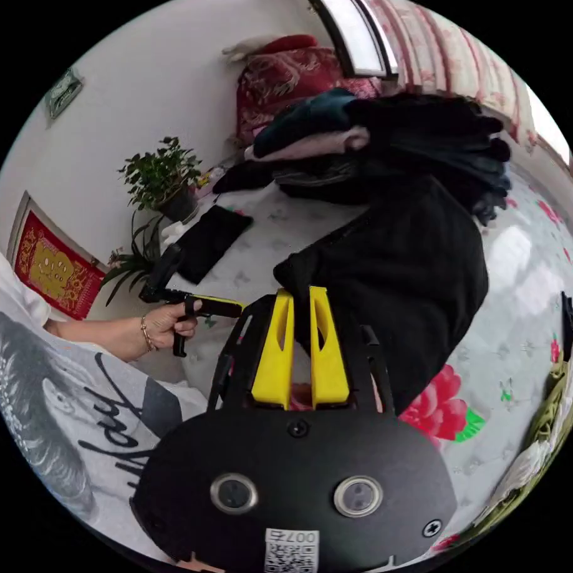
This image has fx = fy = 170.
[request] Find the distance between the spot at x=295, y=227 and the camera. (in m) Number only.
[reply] 0.626
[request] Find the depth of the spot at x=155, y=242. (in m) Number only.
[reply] 1.129
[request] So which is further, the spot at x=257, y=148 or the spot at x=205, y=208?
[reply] spot at x=205, y=208
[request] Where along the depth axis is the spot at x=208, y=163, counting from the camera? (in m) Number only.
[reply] 1.114
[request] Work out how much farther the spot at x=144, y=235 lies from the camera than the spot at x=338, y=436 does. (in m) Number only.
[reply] 1.079
